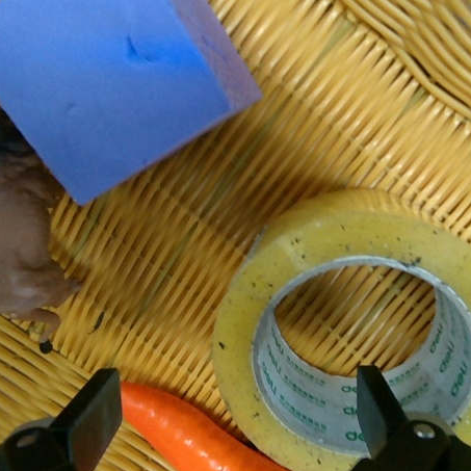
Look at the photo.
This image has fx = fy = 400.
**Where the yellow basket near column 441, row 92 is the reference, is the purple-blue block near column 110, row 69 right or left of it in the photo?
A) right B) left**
B

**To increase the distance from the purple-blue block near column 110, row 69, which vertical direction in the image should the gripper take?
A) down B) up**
A

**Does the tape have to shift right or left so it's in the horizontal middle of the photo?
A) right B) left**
B

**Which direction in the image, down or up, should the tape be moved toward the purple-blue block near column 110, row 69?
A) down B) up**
B

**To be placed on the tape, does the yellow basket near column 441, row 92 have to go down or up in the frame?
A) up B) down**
B

